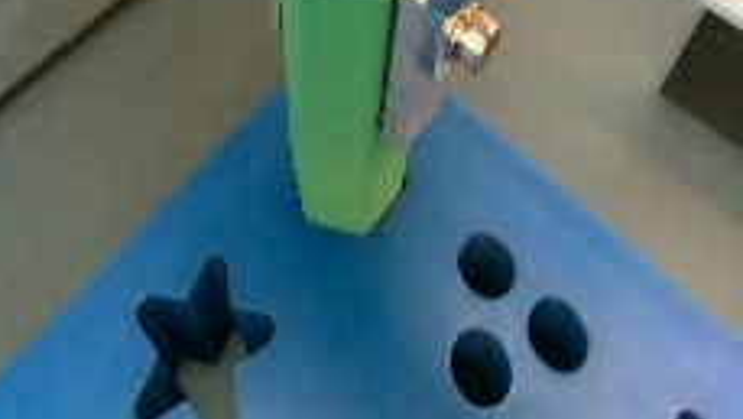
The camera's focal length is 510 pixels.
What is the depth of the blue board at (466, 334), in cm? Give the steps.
Actual size ≈ 21.7 cm
Edge pixels: (40, 334), (731, 334)
Apparent size = 731 − 40 = 691 px
Distance = focal length × actual size ÷ apparent size = 510 × 21.7 ÷ 691 = 16.0 cm
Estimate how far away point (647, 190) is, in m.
0.23
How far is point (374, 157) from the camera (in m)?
0.15
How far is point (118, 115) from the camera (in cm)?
26.5
